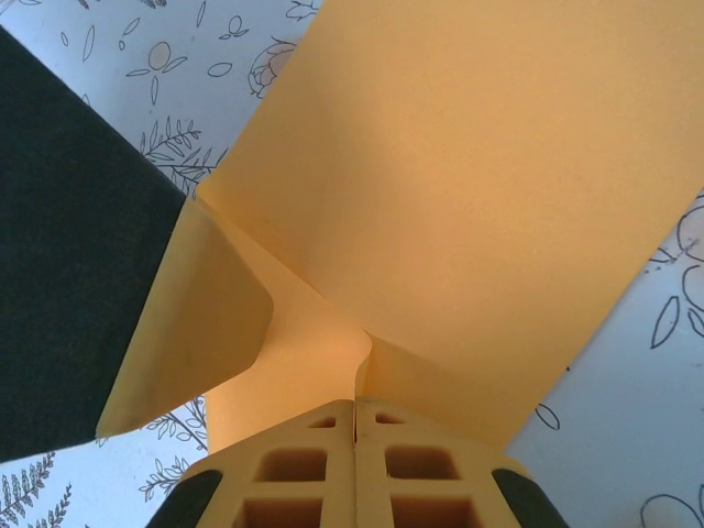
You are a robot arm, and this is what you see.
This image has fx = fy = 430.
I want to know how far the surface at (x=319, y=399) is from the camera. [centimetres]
10.0
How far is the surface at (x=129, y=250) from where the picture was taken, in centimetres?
5.9
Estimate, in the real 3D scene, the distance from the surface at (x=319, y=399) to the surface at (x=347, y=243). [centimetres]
3.7
